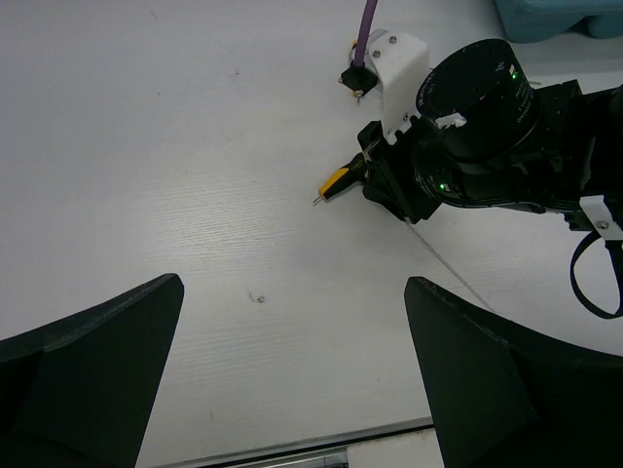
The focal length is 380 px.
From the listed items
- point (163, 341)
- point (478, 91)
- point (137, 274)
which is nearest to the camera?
point (163, 341)

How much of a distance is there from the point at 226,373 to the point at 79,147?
294 millimetres

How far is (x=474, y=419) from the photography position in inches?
3.55

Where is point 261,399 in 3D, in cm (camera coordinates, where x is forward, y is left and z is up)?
(36.3, 4.4, -15.2)

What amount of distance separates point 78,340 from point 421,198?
0.974 feet

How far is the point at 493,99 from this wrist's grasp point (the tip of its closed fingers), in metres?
0.14

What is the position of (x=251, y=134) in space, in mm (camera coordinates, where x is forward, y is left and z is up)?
(438, 64, 122)

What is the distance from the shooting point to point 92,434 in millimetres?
90

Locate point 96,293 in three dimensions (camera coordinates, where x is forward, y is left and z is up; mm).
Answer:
(377, 210, -53)

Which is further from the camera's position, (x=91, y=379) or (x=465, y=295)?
(x=465, y=295)

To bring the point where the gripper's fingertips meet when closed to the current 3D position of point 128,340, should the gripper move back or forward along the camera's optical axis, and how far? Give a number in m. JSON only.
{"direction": "back", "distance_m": 0.042}

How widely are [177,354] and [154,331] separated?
26.7 centimetres

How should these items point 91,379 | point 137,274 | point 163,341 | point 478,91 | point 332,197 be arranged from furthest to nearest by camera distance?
1. point 332,197
2. point 137,274
3. point 478,91
4. point 163,341
5. point 91,379

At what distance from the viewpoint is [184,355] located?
0.37 metres

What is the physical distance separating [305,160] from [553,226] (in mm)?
298

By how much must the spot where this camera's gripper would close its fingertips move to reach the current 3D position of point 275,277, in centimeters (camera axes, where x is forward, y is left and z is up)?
(24.6, 2.7, -2.1)

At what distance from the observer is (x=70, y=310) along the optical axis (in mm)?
370

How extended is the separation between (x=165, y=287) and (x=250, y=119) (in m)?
0.35

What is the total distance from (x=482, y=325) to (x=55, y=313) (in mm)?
404

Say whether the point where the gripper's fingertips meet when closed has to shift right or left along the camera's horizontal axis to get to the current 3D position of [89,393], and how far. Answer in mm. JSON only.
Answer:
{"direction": "left", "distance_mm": 46}

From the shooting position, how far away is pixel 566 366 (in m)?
0.06

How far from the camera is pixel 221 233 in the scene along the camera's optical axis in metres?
0.40

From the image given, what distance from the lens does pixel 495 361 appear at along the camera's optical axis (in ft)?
0.26

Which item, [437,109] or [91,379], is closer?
[91,379]

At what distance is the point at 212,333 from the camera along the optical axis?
0.38 metres

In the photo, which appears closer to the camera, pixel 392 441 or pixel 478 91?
pixel 478 91

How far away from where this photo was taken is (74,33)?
456mm
